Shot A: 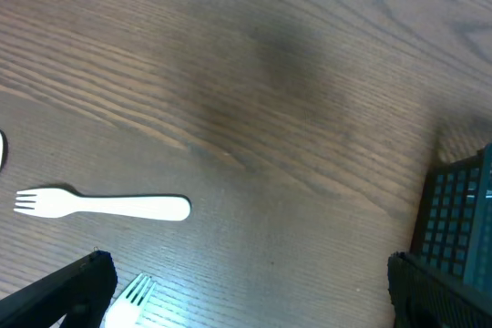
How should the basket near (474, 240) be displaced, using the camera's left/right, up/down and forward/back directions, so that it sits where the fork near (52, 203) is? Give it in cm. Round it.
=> left by 37 / up by 3 / forward by 4
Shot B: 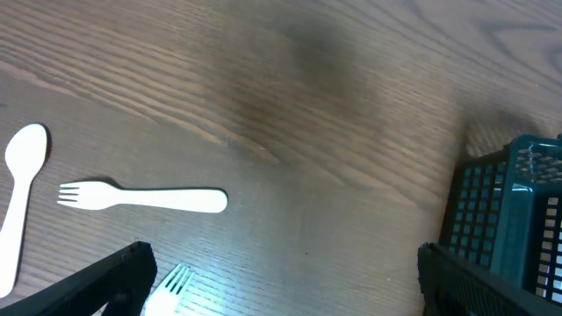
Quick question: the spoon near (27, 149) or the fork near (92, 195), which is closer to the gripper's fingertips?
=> fork
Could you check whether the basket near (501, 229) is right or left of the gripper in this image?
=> right
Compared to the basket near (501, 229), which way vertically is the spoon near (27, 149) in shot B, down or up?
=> up
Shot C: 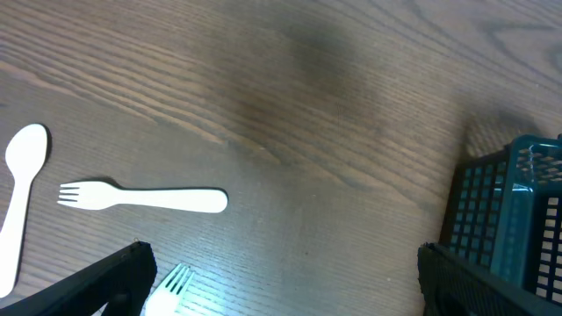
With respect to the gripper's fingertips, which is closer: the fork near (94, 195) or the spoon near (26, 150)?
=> fork
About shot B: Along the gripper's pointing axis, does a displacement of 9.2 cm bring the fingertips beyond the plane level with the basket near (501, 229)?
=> no
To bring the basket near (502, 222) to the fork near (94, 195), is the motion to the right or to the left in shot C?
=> left
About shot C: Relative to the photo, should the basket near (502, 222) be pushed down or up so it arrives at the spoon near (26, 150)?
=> up
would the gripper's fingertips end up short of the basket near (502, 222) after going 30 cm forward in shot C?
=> no
